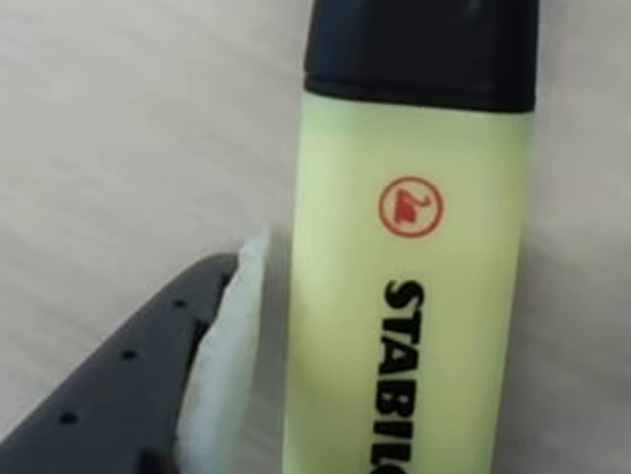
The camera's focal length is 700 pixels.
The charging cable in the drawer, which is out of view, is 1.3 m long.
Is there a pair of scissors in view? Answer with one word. No
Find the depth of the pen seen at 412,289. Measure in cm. 10.8 cm
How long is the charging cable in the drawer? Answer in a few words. 1.3 m
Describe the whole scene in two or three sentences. A pale yellow-green highlighter with a black cap lies on a light greyish surface. It has a red round logo with a swan and black lettering that starts with STABIL and is cut off at the bottom edge. A dark gripper finger with small holes and a whitish pad reaches in from the lower left.
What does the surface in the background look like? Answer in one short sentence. It is a plain, pale greyish surface with faint streaks.
